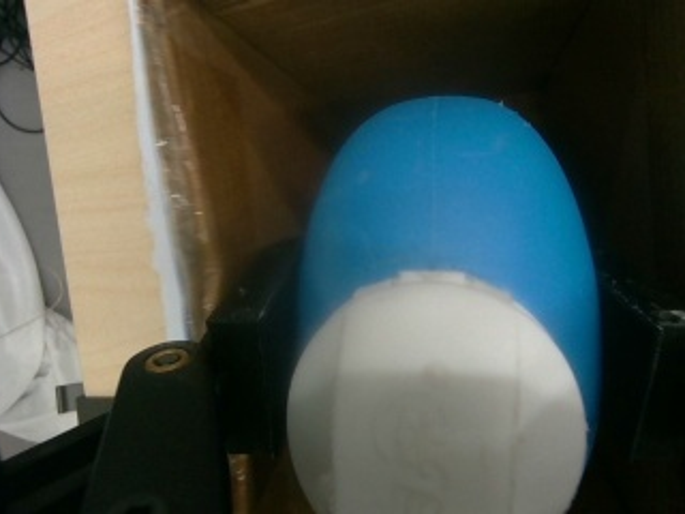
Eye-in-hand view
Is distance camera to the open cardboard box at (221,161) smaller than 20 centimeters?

yes

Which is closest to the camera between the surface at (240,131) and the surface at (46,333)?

the surface at (240,131)

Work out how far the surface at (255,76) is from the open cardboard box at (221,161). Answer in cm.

3.3 centimeters

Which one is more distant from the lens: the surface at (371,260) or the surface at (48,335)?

the surface at (48,335)

